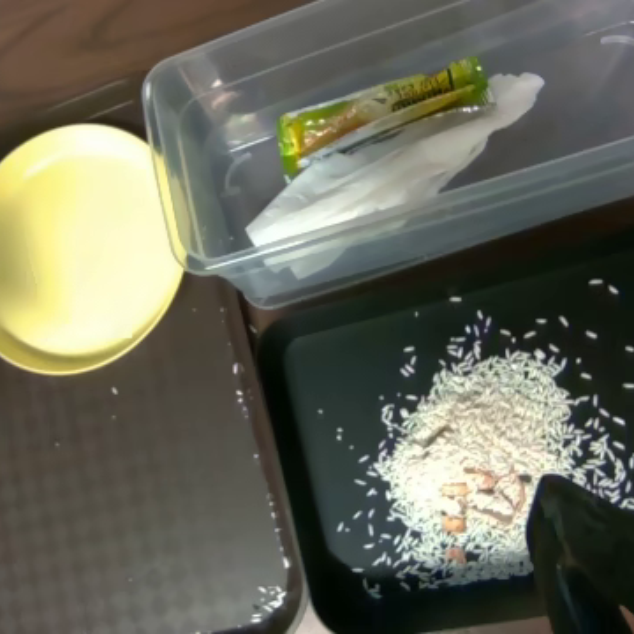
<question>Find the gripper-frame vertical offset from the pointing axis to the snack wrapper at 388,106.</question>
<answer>up by 0.041 m</answer>
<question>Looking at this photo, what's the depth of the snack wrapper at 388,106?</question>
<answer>0.363 m</answer>
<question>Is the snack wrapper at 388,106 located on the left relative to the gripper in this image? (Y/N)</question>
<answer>N</answer>
